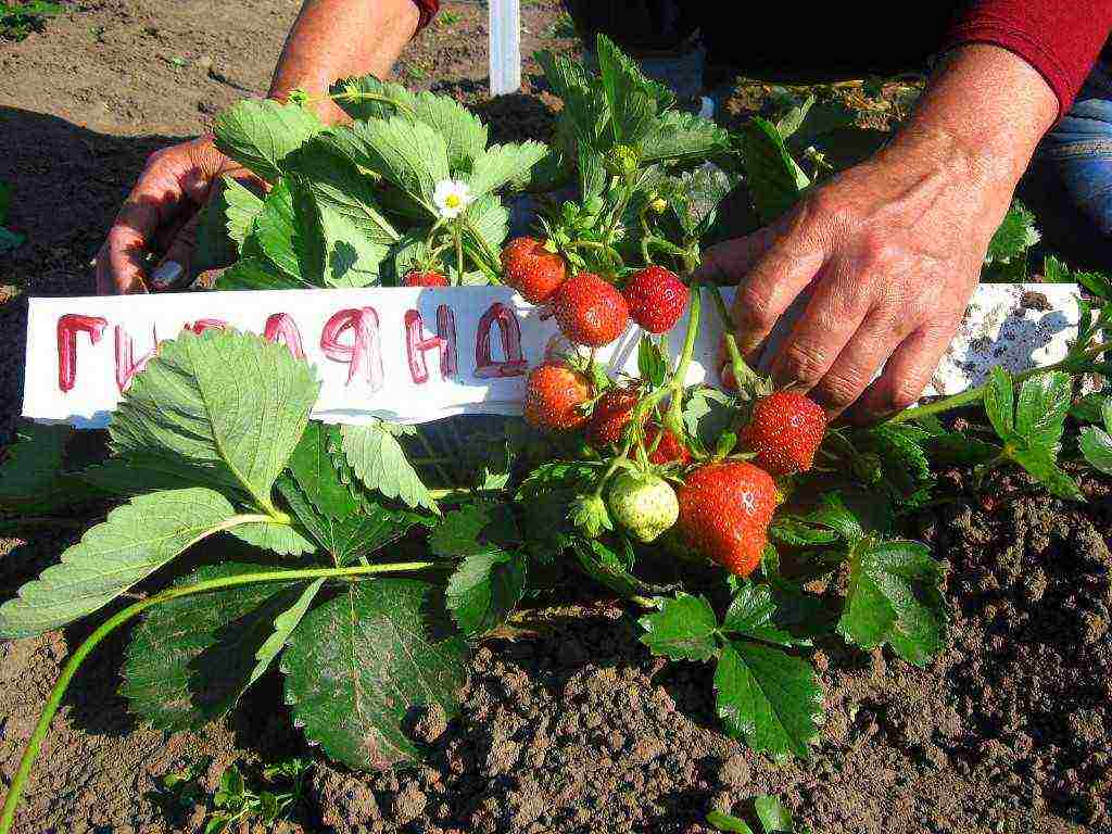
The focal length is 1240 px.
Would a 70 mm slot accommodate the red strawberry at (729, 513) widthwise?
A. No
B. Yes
B

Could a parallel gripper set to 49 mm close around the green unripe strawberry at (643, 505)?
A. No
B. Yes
B

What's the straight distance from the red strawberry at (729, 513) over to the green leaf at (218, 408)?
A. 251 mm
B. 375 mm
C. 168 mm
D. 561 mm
C

